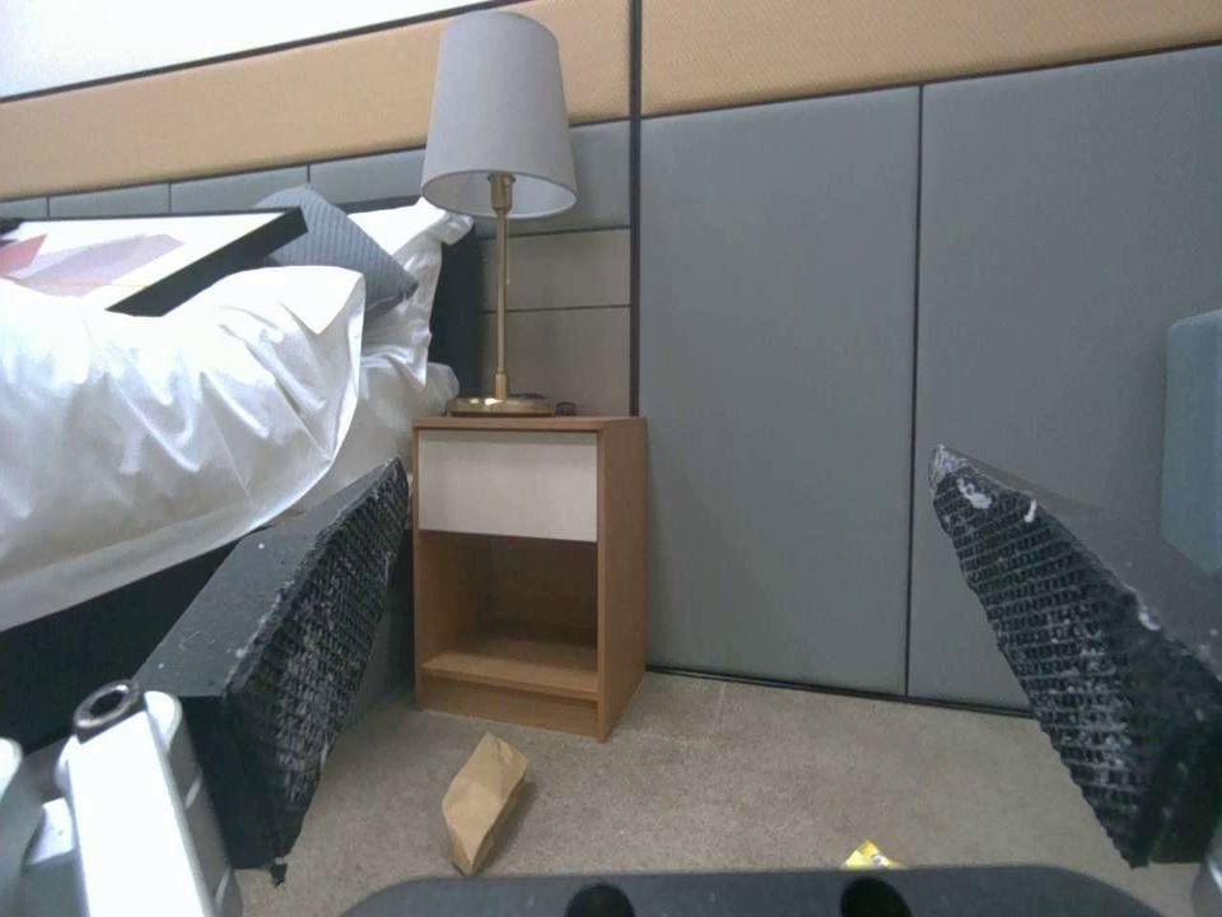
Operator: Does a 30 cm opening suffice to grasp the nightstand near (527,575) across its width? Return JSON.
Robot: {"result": false}
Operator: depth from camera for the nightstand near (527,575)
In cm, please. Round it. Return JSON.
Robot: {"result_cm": 141}
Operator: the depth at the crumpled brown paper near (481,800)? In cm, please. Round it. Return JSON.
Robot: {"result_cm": 80}
